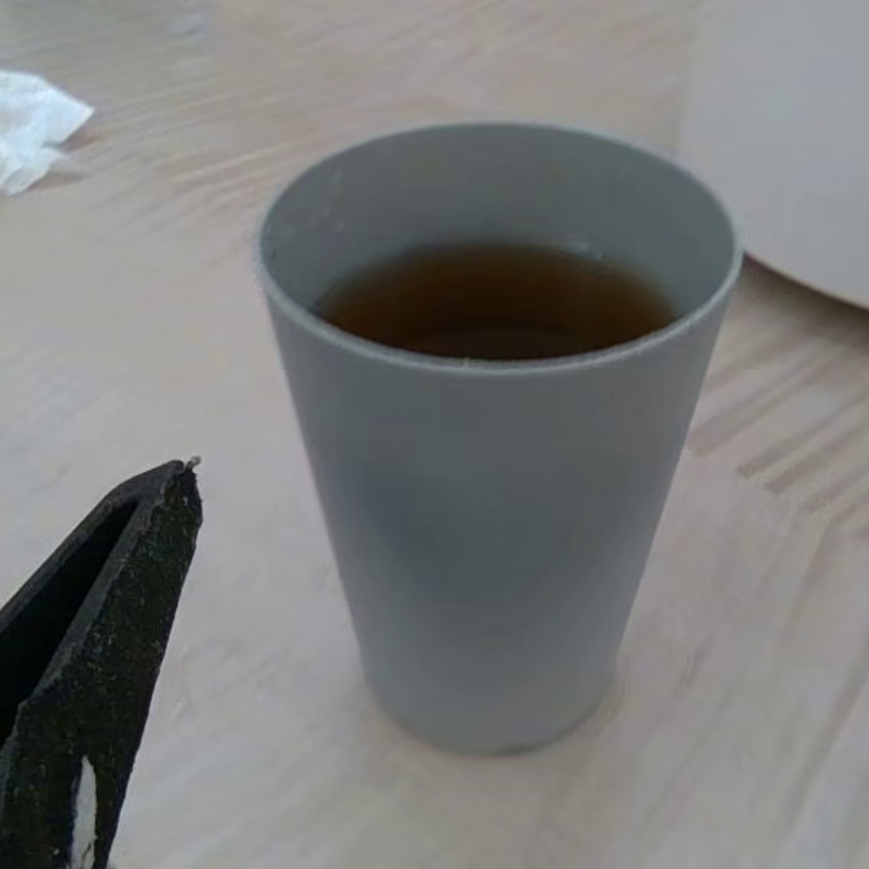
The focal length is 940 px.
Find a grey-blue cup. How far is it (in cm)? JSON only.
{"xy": [497, 433], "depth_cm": 14.7}
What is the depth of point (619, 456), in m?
0.158
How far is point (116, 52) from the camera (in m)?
0.521
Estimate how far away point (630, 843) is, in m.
0.198
